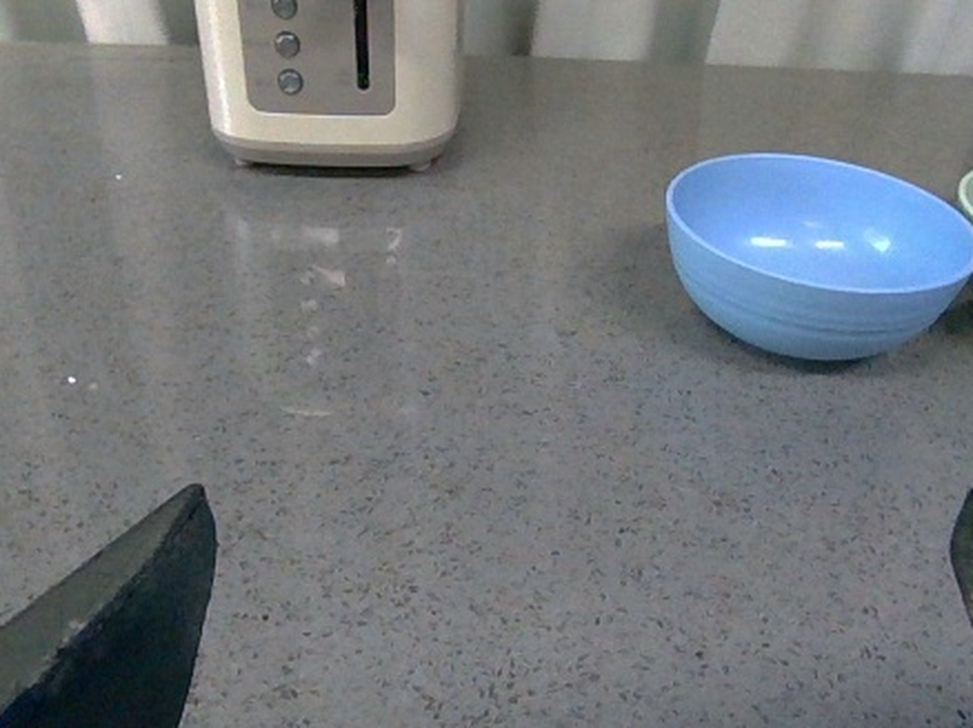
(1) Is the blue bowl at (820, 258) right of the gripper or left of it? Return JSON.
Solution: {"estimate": "right"}
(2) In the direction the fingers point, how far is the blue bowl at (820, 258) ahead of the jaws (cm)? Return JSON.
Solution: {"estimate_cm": 32.1}
